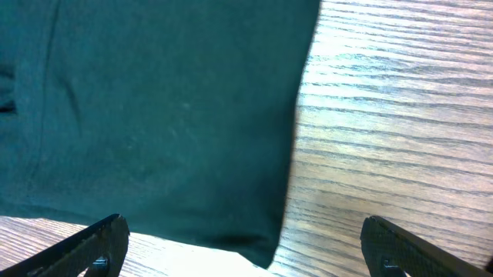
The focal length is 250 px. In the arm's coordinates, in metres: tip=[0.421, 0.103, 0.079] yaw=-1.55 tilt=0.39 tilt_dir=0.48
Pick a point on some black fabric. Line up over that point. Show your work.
Black fabric: at (146, 131)
Going straight down, the gripper lands at: (265, 177)
Gap right in the picture ≈ -0.091 m
Gap up in the picture ≈ 0.031 m
Picture right, in the arm's axes = (cos(yaw), sin(yaw)) = (cos(-1.55), sin(-1.55)) = (0.021, -1.000)
Picture up, in the arm's axes = (-sin(yaw), cos(yaw)) = (1.000, 0.021)
Move = gap right × picture right + gap up × picture up = -0.091 × (0.021, -1.000) + 0.031 × (1.000, 0.021) = (0.029, 0.092) m
Target = tip + move = (0.421, 0.103) + (0.029, 0.092) = (0.450, 0.195) m
Distance to move = √(0.029² + 0.092²) = 0.096 m
Lined up before the move (within 0.02 m)? 0.096 ≥ 0.02, so no
